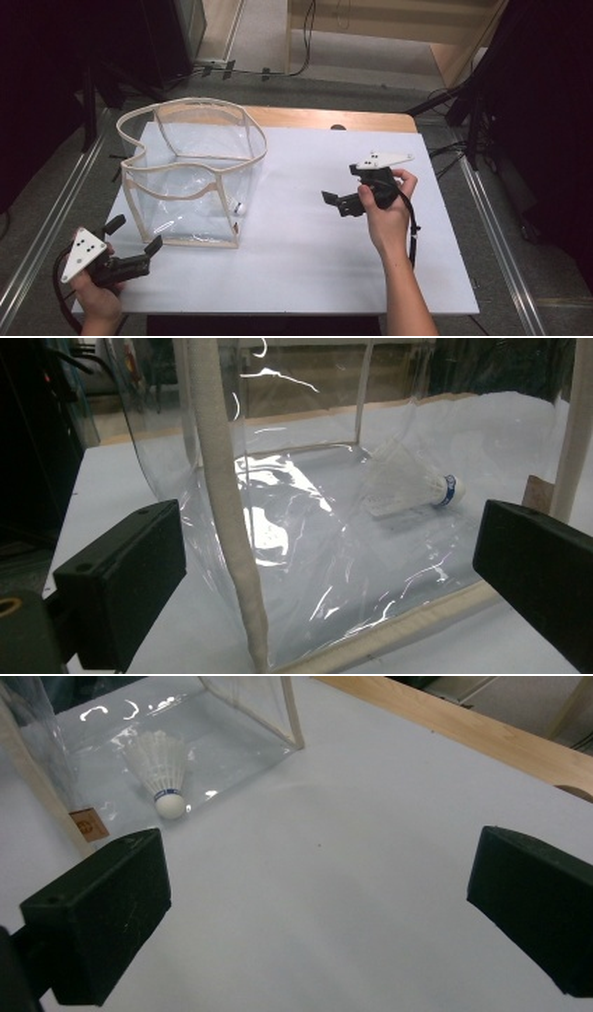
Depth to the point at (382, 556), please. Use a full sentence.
The estimated depth of the point at (382, 556) from the camera is 214 mm.
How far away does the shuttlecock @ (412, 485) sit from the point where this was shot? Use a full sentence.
The shuttlecock @ (412, 485) has a depth from the camera of 302 mm.
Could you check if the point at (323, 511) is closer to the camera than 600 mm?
Yes
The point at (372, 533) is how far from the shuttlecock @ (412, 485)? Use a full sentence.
In the real scene, the shuttlecock @ (412, 485) and the point at (372, 533) are separated by 96 mm, point to point.
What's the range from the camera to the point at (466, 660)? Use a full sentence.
The distance between the lens and the point at (466, 660) is 150 mm.
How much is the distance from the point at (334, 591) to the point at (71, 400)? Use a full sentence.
The point at (334, 591) and the point at (71, 400) sit about 1476 mm from each other.
